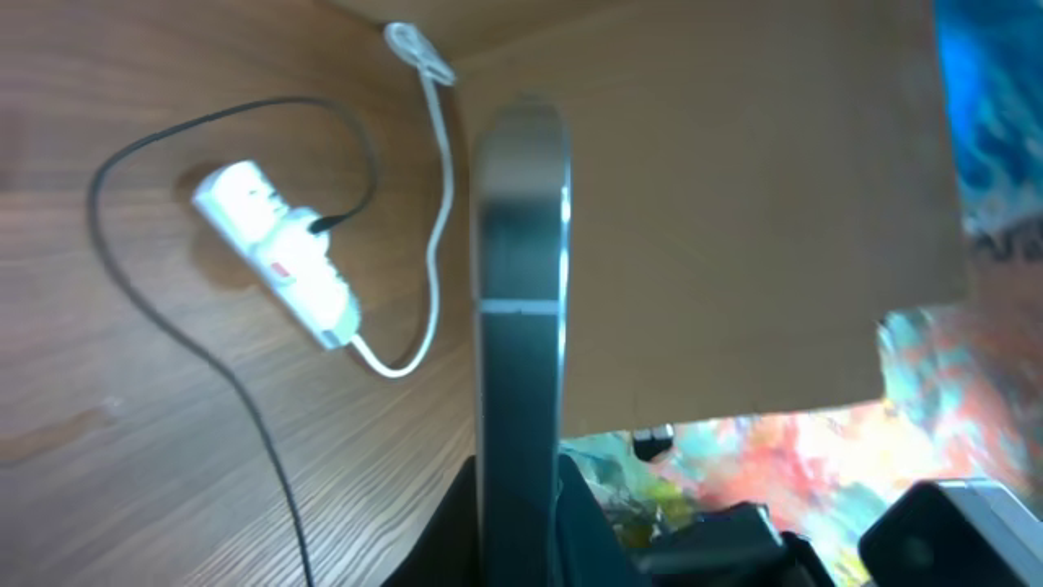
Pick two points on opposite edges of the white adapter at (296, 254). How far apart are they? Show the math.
Real span ≈ 20.4 cm
Edges: (219, 170), (359, 323)
Span in pixels = √((359 − 219)² + (323 − 170)²) = 207 px
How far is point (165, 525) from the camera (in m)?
0.371
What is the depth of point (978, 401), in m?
2.088
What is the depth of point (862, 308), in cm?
89.8
